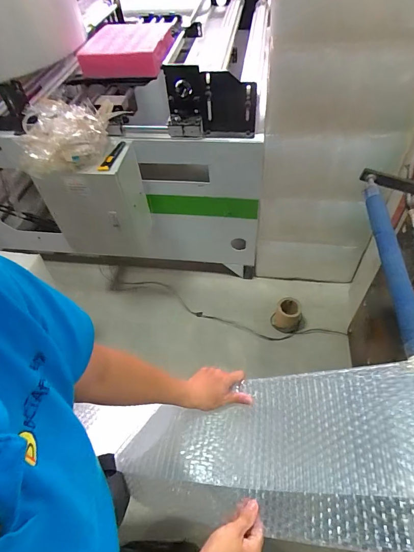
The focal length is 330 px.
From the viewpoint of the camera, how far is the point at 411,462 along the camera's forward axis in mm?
418

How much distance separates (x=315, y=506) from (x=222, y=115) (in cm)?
109.8

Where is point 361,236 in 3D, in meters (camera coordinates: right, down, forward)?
(0.643, -0.165, 1.394)

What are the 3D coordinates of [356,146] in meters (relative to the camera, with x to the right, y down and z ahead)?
(0.491, -0.427, 1.101)

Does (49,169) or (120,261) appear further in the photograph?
(120,261)

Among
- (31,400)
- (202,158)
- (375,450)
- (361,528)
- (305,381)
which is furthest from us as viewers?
(202,158)

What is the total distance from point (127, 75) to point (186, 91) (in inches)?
14.02

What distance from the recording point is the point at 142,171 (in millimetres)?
1272

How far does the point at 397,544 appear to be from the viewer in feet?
1.252

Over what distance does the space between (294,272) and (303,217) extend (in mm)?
298

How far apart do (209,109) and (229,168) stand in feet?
0.672

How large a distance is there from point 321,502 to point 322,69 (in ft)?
3.451

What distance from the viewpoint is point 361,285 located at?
152.1 cm

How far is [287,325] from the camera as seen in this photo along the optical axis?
59.31 inches

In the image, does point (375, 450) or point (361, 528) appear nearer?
point (361, 528)

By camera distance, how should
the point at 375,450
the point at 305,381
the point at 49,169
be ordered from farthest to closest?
1. the point at 49,169
2. the point at 305,381
3. the point at 375,450

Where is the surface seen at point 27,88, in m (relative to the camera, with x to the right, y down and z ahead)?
(-0.633, -0.664, 1.182)

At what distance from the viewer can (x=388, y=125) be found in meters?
1.030

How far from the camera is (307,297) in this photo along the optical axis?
5.147 feet

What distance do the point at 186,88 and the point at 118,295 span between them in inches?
39.32

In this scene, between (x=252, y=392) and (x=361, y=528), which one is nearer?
(x=361, y=528)

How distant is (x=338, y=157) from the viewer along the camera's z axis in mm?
1151

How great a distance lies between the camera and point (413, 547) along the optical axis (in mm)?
372
